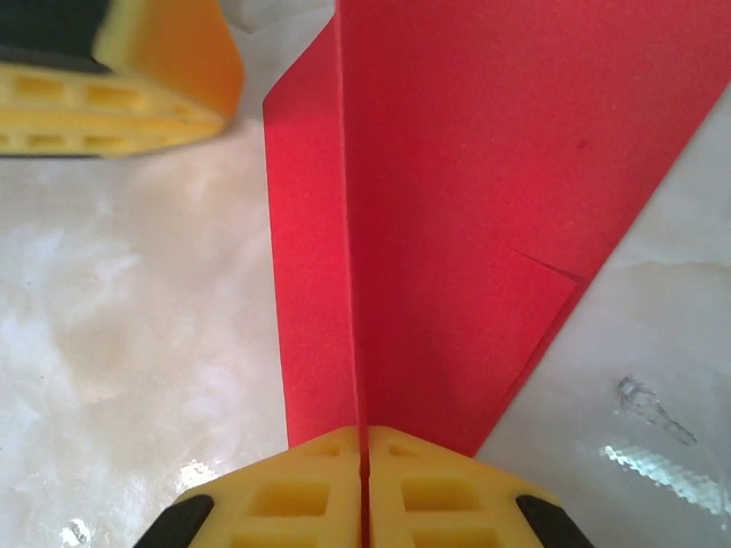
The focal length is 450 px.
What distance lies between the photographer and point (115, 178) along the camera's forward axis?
5.17 inches

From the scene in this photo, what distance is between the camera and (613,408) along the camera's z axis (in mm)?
85

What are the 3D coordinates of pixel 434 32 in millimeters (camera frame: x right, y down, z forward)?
(17, -61, 110)

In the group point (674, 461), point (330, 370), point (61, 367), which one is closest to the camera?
point (674, 461)

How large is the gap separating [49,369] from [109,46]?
9.3cm

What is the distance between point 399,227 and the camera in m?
0.103

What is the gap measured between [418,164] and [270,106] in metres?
0.046

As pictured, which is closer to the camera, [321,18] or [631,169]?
[631,169]

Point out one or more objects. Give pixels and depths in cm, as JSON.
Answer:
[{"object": "red paper plane", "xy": [457, 206], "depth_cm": 10.0}]

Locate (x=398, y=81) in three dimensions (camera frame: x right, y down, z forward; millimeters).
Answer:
(8, -49, 110)

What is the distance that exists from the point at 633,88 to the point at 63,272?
0.154m

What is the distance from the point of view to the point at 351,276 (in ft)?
0.342

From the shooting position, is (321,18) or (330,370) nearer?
(330,370)

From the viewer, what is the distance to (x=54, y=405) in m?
0.120

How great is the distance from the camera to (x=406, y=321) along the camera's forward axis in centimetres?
9.9

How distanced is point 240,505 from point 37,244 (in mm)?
117

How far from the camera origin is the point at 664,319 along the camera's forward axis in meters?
0.086

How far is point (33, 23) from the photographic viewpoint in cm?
6.5
